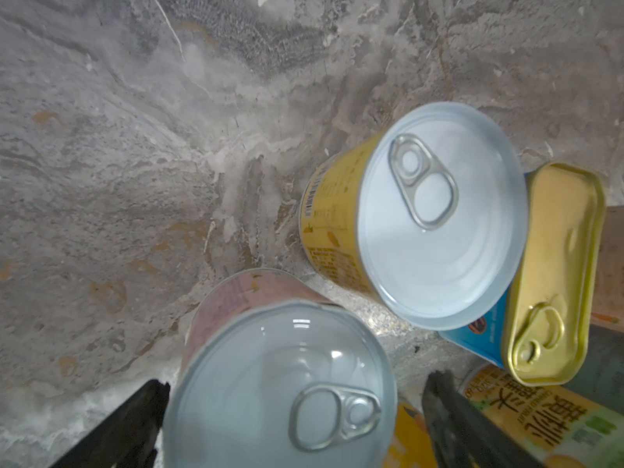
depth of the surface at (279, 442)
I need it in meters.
About 0.08 meters
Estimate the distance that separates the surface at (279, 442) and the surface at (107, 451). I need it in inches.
About 2 inches
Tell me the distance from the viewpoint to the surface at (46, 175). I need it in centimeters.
About 10 centimeters
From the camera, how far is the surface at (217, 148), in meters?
About 0.13 meters
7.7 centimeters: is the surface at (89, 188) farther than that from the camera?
Yes
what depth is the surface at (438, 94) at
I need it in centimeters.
About 17 centimeters
